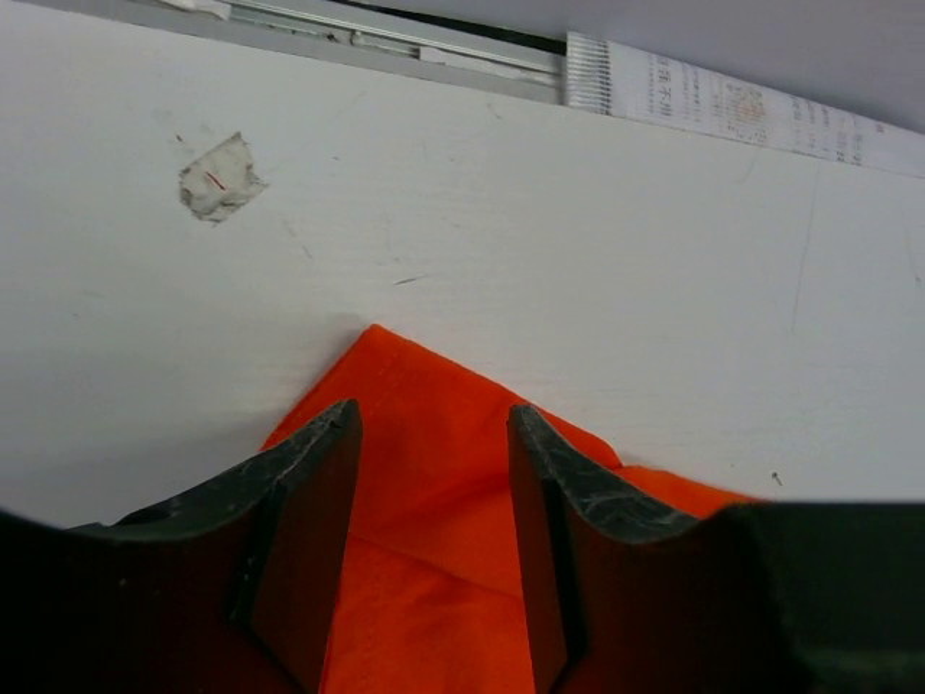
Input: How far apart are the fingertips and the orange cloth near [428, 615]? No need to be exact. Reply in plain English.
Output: The orange cloth is located 79 mm from the end effector's fingertips.
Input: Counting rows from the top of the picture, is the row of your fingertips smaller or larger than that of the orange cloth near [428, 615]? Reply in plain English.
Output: The row number is smaller for the fingertips.
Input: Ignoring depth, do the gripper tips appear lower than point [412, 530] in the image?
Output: No.
